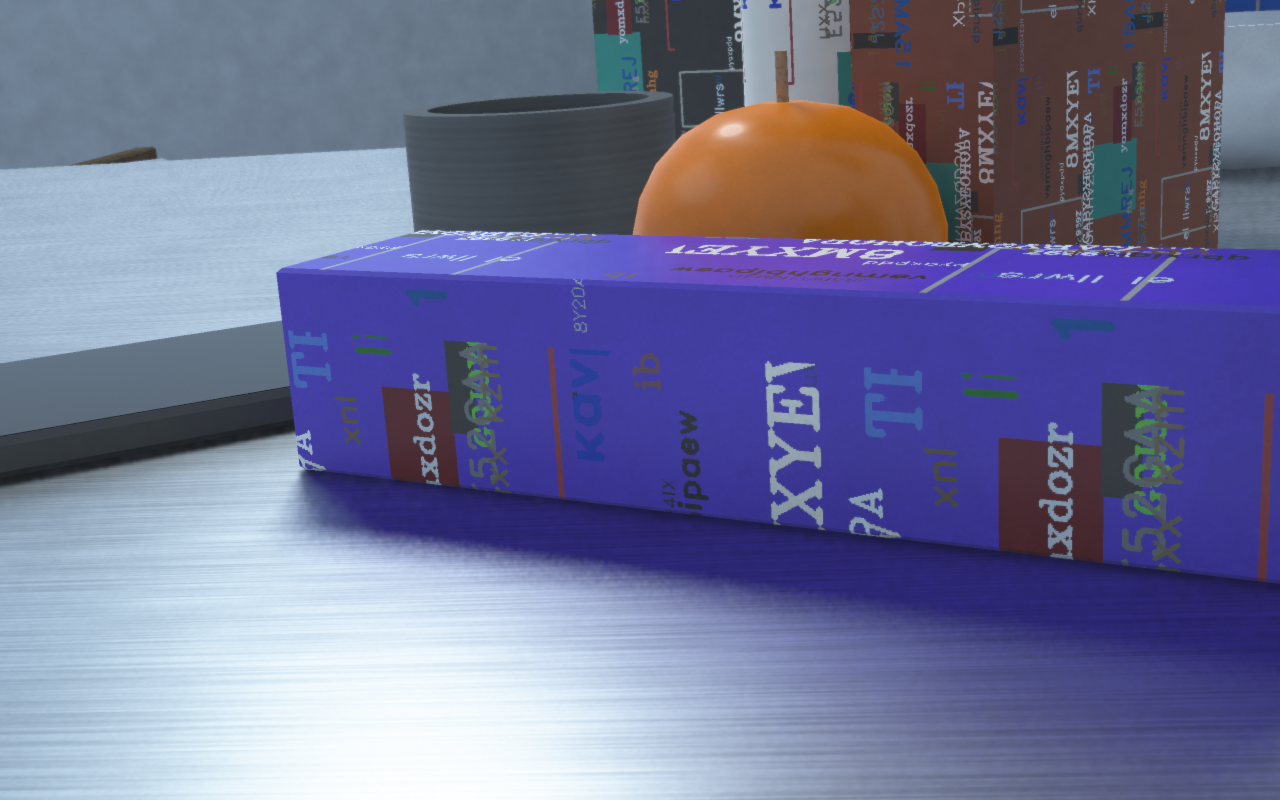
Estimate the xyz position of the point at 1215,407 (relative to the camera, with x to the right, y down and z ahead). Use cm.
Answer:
(7.8, 0.1, 21.4)

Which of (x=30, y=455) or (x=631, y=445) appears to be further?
(x=30, y=455)

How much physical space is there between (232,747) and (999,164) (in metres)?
0.21

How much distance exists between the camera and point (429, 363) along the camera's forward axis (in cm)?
27.7

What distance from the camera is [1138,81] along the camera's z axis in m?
0.36

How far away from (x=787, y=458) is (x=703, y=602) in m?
0.04

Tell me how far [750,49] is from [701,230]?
0.448 ft

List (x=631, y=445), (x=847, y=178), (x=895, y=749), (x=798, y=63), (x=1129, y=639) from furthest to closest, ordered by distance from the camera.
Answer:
(x=798, y=63), (x=847, y=178), (x=631, y=445), (x=1129, y=639), (x=895, y=749)

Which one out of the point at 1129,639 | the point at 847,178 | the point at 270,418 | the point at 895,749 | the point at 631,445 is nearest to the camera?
the point at 895,749

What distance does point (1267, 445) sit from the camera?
8.33 inches

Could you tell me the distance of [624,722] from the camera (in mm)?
188

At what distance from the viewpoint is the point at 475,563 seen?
243 mm

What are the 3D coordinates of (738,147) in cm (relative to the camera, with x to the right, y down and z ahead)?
(1.9, -4.9, 30.4)

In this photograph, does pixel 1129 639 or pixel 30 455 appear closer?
pixel 1129 639

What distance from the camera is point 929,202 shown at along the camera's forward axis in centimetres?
31.0

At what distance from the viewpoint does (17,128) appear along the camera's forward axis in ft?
10.76

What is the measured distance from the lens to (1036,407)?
0.23 m

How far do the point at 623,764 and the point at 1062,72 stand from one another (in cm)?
21.4

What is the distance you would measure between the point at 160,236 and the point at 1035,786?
529mm

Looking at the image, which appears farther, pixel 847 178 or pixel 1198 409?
pixel 847 178

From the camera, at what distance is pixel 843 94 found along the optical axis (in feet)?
1.32

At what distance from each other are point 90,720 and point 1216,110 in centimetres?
29.7

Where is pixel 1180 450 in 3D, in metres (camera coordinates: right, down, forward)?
(0.074, 0.007, 0.217)
